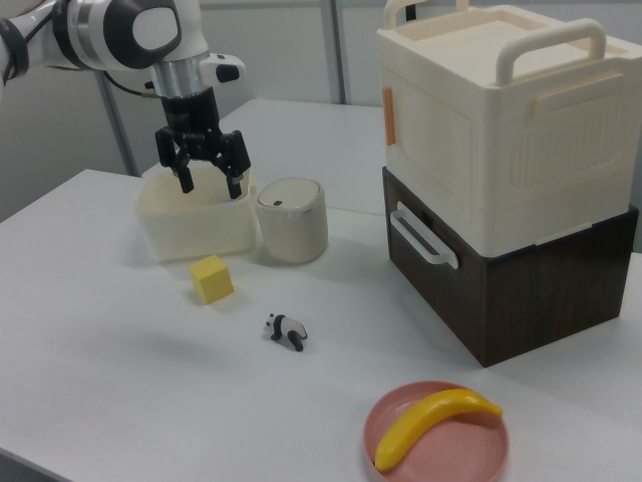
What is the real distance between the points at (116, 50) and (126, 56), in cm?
1.3
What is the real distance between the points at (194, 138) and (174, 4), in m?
0.193
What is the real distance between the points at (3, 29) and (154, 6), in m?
0.173
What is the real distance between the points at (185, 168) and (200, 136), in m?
0.087
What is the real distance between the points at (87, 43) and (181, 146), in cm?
21.4
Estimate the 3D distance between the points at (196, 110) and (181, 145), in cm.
7.3
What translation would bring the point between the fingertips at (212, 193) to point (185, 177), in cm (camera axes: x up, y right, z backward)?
2.6, -4.3, -0.4
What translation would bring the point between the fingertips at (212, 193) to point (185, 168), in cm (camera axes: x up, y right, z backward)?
4.0, -4.3, -0.3
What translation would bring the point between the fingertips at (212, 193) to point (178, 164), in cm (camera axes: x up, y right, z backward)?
4.3, -4.9, 1.7
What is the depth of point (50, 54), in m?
0.761
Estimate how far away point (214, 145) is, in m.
0.883
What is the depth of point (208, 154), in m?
0.889
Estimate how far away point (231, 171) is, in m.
0.896
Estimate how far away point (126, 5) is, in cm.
70.5
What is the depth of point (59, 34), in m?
0.739
